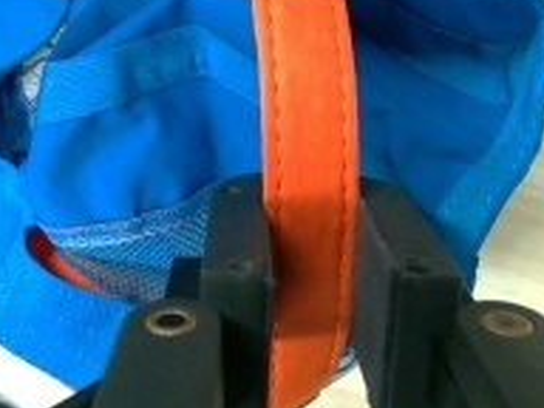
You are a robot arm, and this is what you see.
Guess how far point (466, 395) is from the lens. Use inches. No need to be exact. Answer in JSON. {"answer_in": 3}
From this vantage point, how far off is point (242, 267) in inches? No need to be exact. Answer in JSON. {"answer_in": 3}
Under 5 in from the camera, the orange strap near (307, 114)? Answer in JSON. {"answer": true}
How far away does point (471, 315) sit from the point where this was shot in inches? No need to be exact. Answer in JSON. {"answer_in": 3}
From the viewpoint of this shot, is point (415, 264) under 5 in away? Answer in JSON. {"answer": true}
